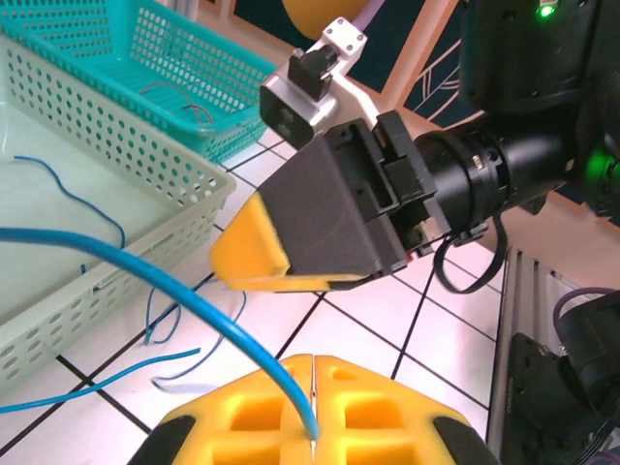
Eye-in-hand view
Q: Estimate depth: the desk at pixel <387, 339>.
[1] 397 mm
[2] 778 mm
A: 1
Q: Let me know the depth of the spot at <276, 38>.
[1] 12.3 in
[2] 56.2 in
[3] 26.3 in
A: 3
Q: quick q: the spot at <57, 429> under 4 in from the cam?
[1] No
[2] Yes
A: 1
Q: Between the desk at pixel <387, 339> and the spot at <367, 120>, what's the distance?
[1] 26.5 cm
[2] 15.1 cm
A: 1
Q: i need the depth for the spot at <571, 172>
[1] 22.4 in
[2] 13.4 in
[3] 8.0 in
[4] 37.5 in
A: 3
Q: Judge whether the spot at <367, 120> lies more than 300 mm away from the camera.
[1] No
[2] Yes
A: 1
